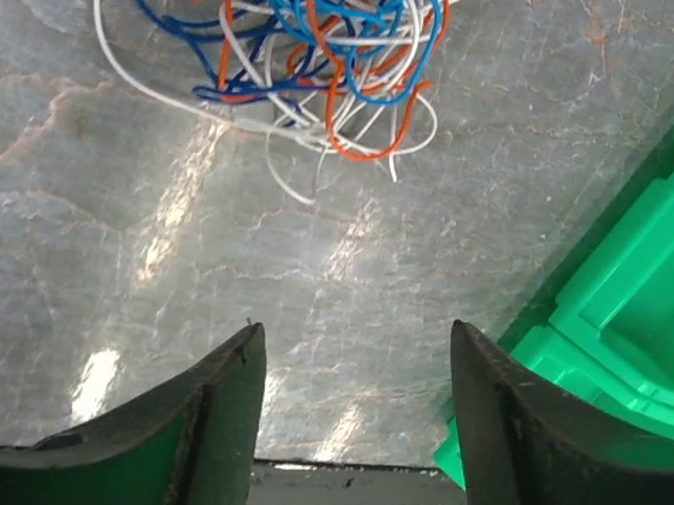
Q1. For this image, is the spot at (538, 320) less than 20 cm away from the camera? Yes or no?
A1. no

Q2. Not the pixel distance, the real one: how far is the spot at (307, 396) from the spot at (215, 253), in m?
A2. roughly 0.117 m

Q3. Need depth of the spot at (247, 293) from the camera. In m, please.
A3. roughly 0.268 m

